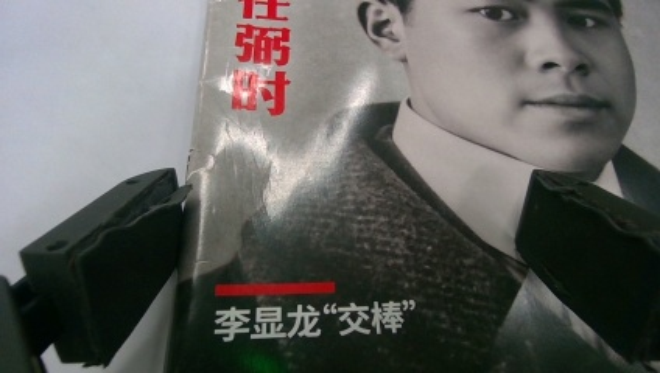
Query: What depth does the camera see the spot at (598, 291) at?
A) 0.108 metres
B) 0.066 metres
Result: B
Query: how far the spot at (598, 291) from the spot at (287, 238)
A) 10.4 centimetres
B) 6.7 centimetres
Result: B
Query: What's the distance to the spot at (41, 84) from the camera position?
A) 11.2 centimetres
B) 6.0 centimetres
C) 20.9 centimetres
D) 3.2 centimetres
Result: A
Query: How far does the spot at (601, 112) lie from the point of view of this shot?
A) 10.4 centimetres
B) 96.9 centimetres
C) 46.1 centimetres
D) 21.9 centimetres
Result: A
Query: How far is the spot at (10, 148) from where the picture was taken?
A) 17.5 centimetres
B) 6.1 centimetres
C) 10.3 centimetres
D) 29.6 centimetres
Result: C
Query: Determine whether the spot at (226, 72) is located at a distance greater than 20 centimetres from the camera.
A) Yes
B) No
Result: B
